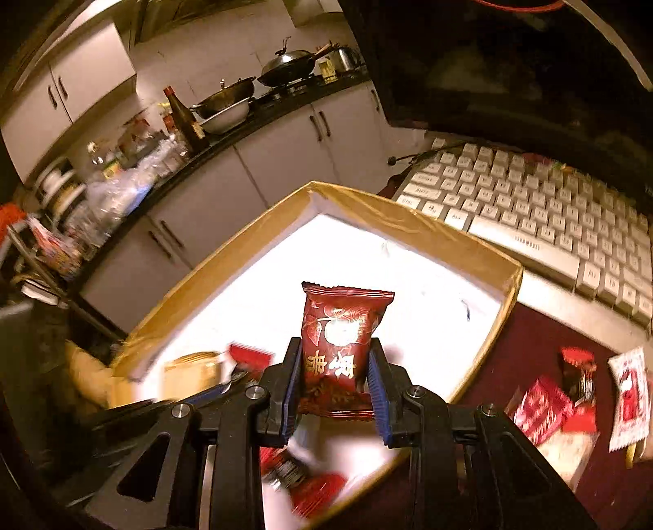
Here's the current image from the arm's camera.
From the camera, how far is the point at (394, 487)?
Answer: 4.3in from the camera.
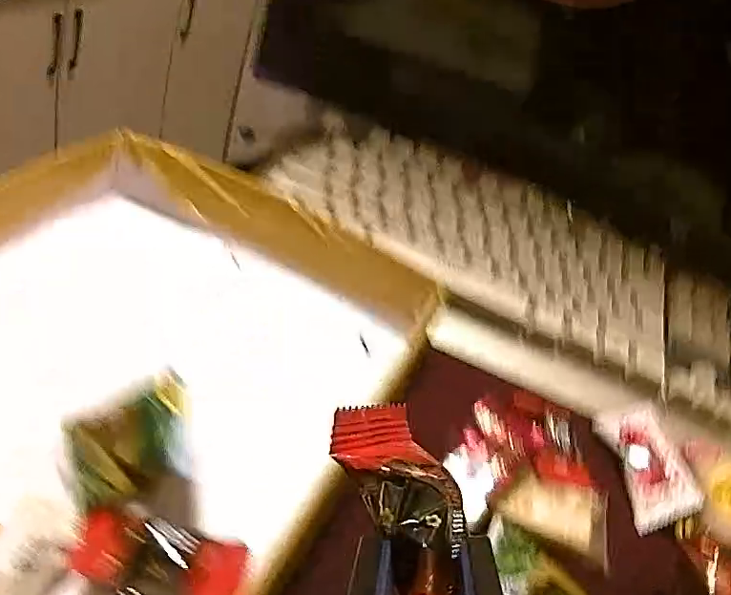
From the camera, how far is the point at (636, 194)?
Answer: 16.2in from the camera.
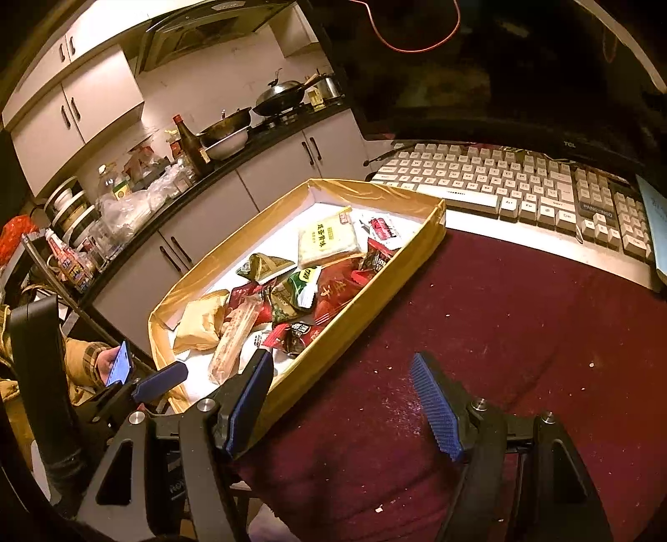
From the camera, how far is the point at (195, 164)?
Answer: 30.2in from the camera.
